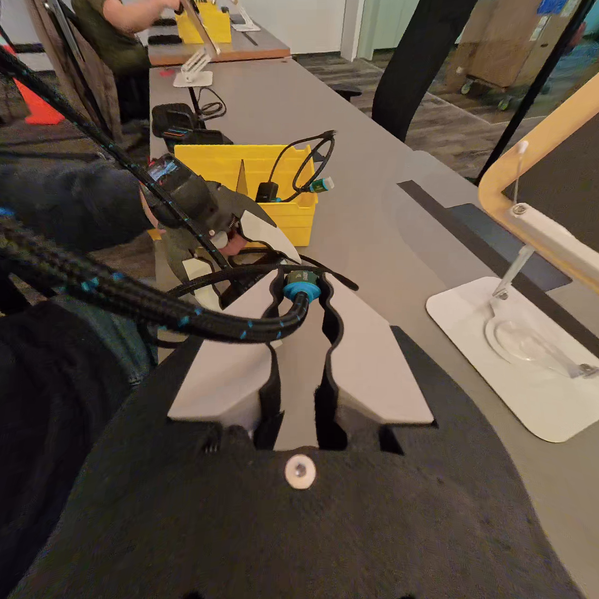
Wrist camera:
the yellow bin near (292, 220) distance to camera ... 42.9 cm
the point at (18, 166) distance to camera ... 29.9 cm
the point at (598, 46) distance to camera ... 392.5 cm
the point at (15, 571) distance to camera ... 20.5 cm
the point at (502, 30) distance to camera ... 257.0 cm
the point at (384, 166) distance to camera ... 68.7 cm
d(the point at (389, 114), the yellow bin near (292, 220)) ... 105.5 cm
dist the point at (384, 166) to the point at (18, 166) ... 71.7 cm
